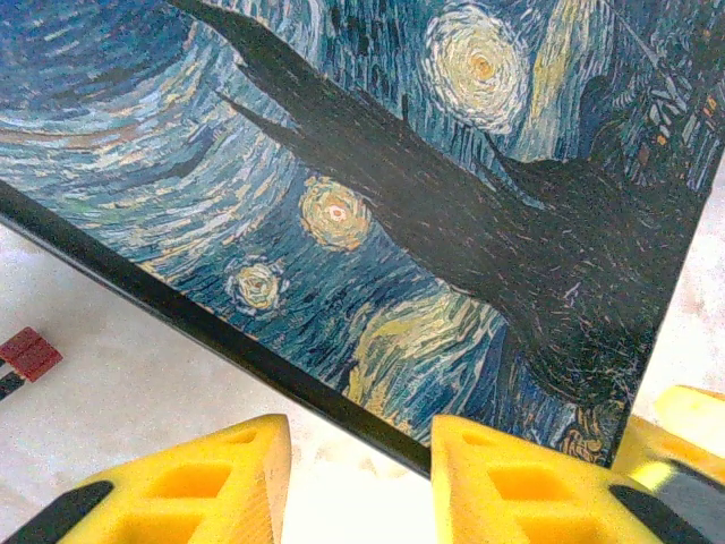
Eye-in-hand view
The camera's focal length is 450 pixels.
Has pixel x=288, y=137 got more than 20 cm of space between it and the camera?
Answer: No
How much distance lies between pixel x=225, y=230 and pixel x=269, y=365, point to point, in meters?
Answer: 0.025 m
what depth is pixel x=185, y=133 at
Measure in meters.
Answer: 0.078 m
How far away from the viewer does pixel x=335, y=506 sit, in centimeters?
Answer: 17.4 cm
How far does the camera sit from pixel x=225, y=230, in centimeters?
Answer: 7.9 cm
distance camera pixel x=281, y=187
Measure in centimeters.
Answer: 8.3 cm
